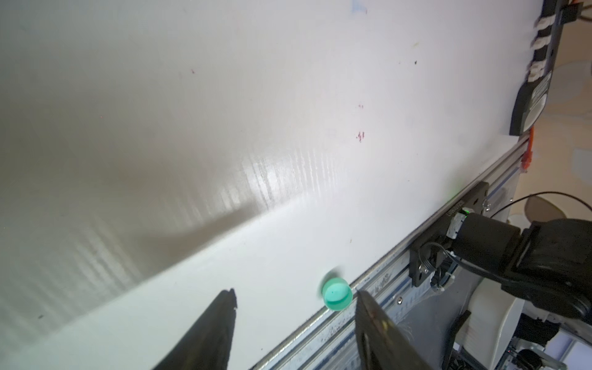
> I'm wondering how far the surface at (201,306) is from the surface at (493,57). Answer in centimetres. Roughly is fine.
~37 centimetres.
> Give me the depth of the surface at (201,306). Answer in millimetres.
~126 millimetres.
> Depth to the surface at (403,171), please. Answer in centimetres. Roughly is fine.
~20 centimetres.
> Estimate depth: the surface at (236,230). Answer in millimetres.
~125 millimetres.
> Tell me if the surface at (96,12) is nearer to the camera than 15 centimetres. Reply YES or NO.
YES.
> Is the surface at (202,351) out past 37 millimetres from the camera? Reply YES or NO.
YES.
